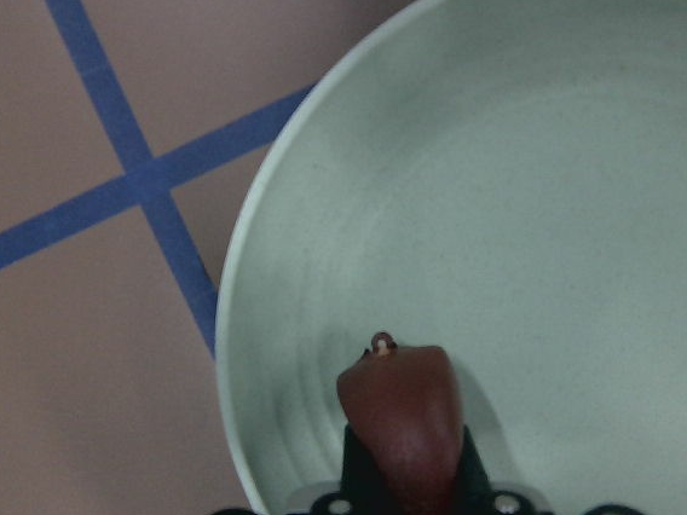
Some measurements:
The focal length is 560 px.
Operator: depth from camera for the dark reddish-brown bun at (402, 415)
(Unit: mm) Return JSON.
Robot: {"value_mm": 128}
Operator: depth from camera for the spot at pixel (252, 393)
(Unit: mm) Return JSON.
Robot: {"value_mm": 149}
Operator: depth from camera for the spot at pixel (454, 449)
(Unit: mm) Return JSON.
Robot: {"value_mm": 129}
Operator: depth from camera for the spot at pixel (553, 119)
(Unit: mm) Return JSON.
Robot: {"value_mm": 148}
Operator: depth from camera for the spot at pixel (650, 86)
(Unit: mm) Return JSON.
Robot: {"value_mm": 143}
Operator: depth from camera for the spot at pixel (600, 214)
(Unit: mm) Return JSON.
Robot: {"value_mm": 150}
